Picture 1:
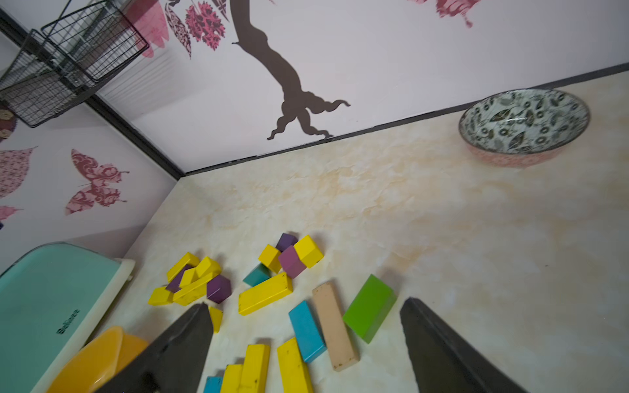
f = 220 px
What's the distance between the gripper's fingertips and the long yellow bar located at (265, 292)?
The long yellow bar located at (265, 292) is 10.8 inches away.
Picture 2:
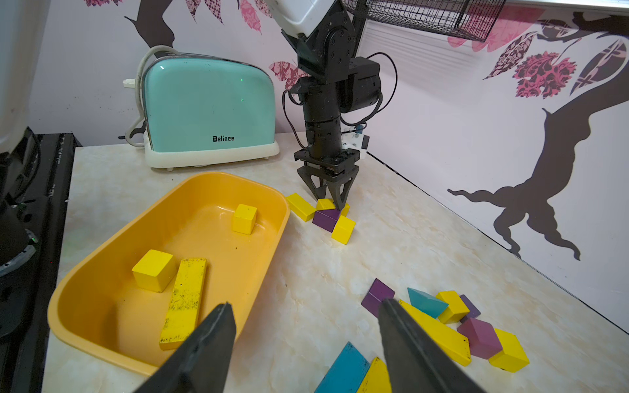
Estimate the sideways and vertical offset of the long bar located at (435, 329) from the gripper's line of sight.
6.5 inches right and 7.6 inches down to line up with the long bar located at (435, 329).
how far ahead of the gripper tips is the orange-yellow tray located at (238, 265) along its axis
6.6 inches forward.
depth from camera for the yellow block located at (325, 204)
I'd say 16.4 inches.
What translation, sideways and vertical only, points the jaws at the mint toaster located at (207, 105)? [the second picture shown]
About 7.4 inches left and 1.3 inches up.
